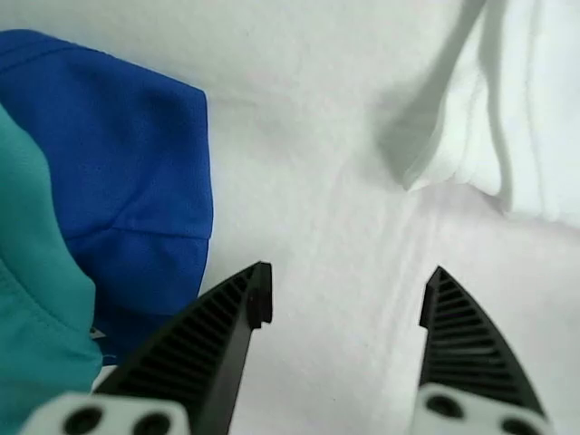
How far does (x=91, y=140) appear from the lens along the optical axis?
0.150 metres

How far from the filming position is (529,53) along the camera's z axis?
15.2 cm

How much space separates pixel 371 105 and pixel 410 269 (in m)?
0.078

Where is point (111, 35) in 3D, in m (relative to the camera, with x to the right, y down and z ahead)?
(-0.066, -0.068, 0.153)

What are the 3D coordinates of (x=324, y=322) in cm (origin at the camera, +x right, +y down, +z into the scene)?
(1.7, 5.2, 20.2)

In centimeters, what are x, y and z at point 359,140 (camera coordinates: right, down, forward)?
(2.9, -3.2, 16.8)

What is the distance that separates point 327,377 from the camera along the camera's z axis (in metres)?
0.215

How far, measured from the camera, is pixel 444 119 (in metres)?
0.148

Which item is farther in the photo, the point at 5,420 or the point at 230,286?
the point at 5,420

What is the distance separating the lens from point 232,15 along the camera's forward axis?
0.149 metres

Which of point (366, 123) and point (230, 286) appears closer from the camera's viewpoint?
point (230, 286)

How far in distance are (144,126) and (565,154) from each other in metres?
0.168

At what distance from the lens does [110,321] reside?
175mm

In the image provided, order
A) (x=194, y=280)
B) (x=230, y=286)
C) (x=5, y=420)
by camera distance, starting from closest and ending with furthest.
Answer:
1. (x=230, y=286)
2. (x=5, y=420)
3. (x=194, y=280)

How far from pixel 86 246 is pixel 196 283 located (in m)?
0.047

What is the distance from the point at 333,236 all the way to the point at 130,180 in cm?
8.9

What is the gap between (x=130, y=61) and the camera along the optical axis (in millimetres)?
156

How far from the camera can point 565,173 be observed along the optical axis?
0.558 feet

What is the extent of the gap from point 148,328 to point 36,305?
0.047 m

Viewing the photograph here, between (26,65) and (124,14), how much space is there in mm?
38

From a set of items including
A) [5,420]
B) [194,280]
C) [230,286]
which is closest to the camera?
[230,286]

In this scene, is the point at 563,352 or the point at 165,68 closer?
the point at 165,68

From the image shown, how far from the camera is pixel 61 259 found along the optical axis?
5.72 inches
